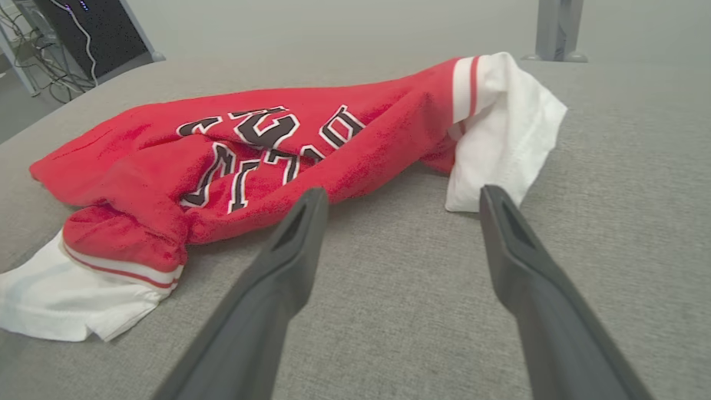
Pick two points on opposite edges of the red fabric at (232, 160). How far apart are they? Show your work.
Actual span ~ 23.8 cm
Opposite edges: (67, 220), (451, 82)
Span in the image = sqrt((451 - 67)**2 + (220 - 82)**2) = 408 px
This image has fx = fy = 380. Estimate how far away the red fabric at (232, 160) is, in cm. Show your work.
Depth = focal length * actual span / span in the image = 380 * 23.8 / 408 = 22.2 cm
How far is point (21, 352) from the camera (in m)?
0.220
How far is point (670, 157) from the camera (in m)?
0.245
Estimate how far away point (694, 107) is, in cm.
28.7
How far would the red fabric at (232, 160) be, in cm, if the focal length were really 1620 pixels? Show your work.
Depth = focal length * actual span / span in the image = 1620 * 23.8 / 408 = 94.5 cm
